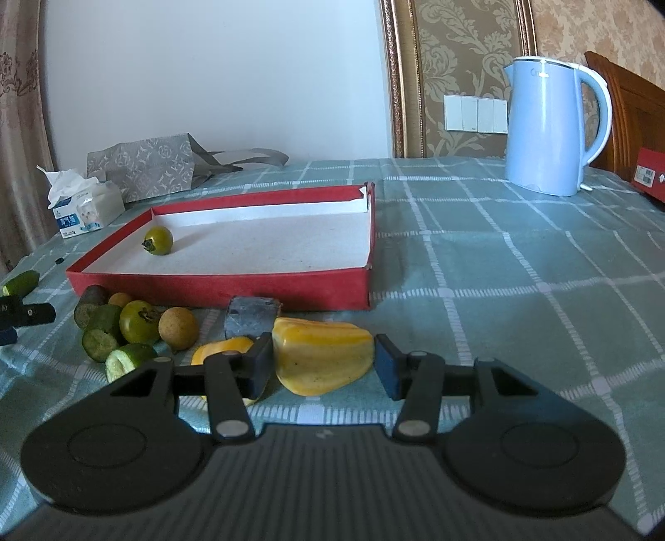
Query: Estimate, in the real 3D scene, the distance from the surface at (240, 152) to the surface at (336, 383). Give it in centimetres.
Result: approx. 63.2cm
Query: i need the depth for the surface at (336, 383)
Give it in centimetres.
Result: approx. 13.1cm
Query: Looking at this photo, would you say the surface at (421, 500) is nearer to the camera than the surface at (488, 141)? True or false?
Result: true
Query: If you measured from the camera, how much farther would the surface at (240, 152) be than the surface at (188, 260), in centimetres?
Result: approx. 33.7cm
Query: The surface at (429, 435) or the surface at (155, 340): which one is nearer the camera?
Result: the surface at (429, 435)
